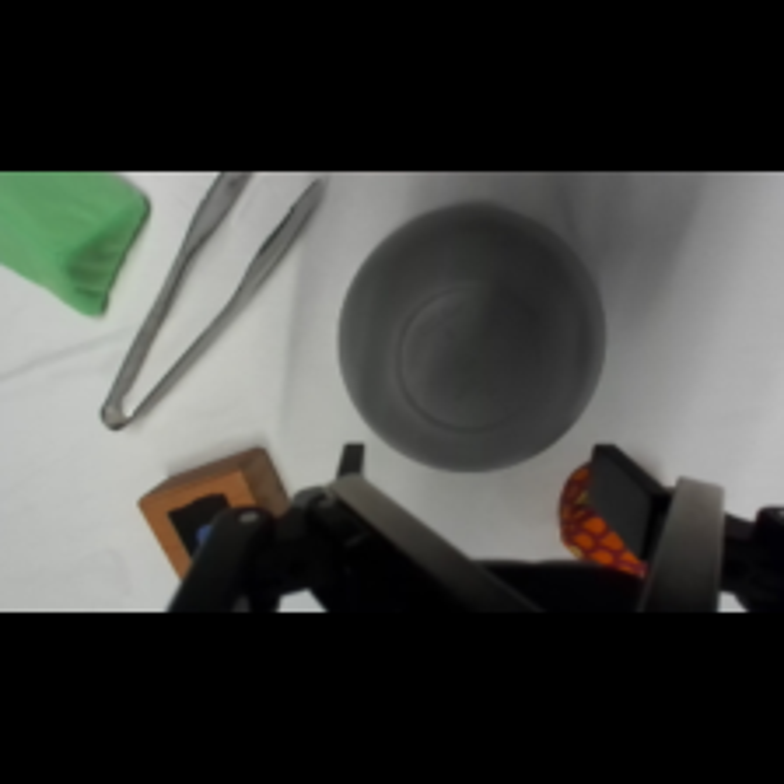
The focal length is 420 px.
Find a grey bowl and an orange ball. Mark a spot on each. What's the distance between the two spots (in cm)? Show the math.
Grey bowl: at (470, 334), depth ≈ 22.7 cm
Orange ball: at (586, 526), depth ≈ 26.5 cm
Gap in the image plane ≈ 14.0 cm
Depth gap = 26.5 − 22.7 = 3.8 cm
Total distance = √(gap in the image plane² + depth gap²) = √(14.0² + 3.8²) = 14.5 cm
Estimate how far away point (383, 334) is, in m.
0.239
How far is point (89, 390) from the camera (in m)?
0.324
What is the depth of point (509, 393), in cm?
23.1
